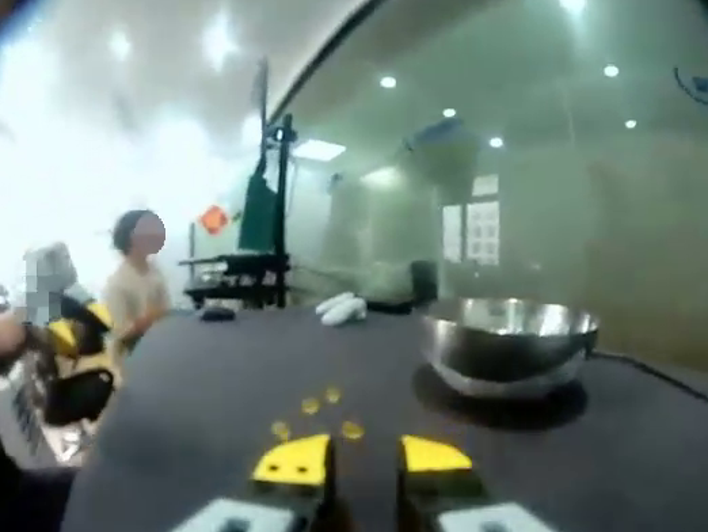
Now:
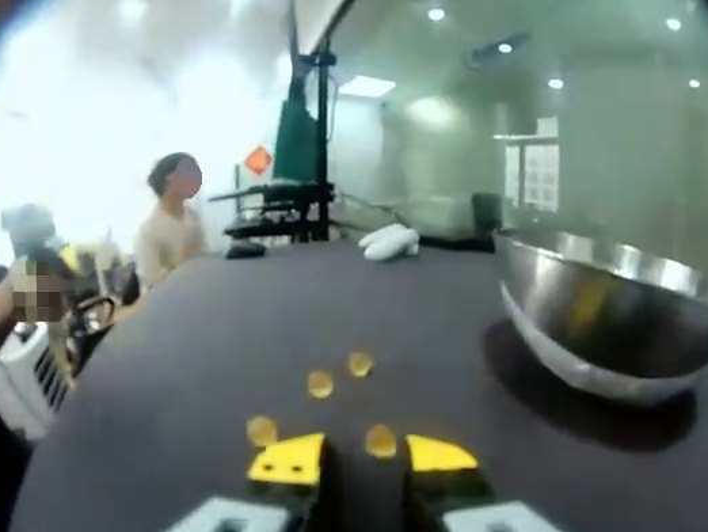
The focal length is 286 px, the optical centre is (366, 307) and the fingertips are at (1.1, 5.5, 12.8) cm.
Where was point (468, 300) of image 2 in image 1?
[405, 352]
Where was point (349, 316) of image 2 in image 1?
[317, 368]
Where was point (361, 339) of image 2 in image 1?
[325, 381]
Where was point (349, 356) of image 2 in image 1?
[322, 392]
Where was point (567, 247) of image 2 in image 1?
[466, 311]
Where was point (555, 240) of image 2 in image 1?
[458, 307]
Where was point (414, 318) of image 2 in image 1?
[364, 367]
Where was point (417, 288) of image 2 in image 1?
[365, 346]
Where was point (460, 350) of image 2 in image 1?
[399, 385]
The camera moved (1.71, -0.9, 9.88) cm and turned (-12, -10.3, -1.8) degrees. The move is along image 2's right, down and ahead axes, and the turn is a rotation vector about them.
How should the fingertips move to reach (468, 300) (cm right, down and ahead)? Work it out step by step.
Same point in image 1: (405, 352)
Lens distortion: too large to triangulate
Estimated depth ~ 31.4 cm
Right of the camera ~ 11.7 cm
Down from the camera ~ -0.8 cm
From the fingertips = (right, down, depth) - fingertips = (11.7, -0.8, 31.4) - (1.1, 5.5, 12.8) = (10.6, -6.3, 18.6) cm
Between the fingers? no
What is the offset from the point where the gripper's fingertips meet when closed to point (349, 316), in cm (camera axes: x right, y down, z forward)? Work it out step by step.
Same point in image 1: (317, 368)
Lens distortion: too large to triangulate
Estimated depth ~ 27.5 cm
Right of the camera = (x - centre x) * depth / focal length = (349 - 366) * 27.5 / 286 = -1.6 cm
Down from the camera = (y - centre y) * depth / focal length = (316 - 307) * 27.5 / 286 = 0.9 cm
From the fingertips = (right, down, depth) - fingertips = (-1.6, 0.9, 27.5) - (1.1, 5.5, 12.8) = (-2.7, -4.6, 14.7) cm
Between the fingers? no
